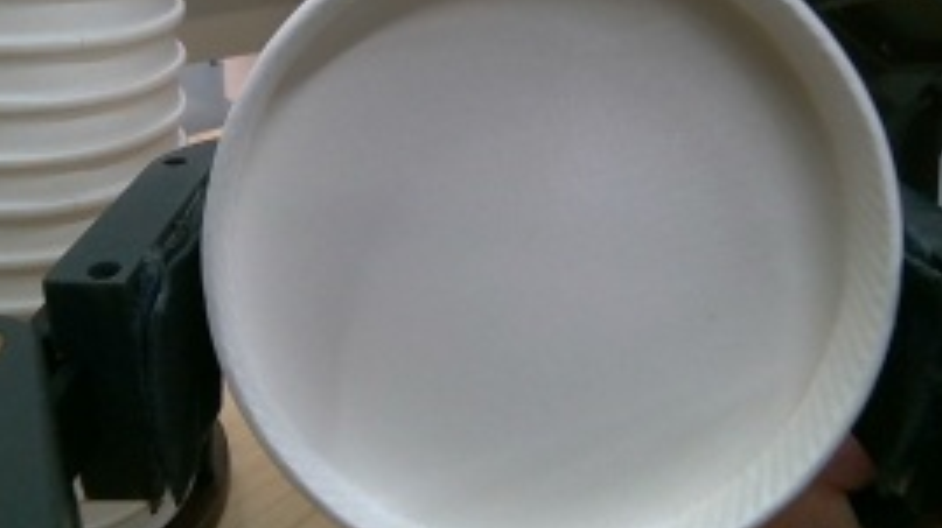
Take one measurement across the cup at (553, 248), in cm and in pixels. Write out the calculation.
True size ≈ 7.0 cm
Edges: (204, 248), (901, 248)
Size in pixels = 901 - 204 = 697 px
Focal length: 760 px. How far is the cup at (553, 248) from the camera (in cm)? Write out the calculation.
Distance = focal length * true size / size in pixels = 760 * 7.0 / 697 = 7.6 cm
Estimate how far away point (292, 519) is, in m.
0.276
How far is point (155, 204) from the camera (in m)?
0.087
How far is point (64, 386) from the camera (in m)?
0.072
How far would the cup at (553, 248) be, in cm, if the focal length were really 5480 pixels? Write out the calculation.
Distance = focal length * true size / size in pixels = 5480 * 7.0 / 697 = 55.0 cm
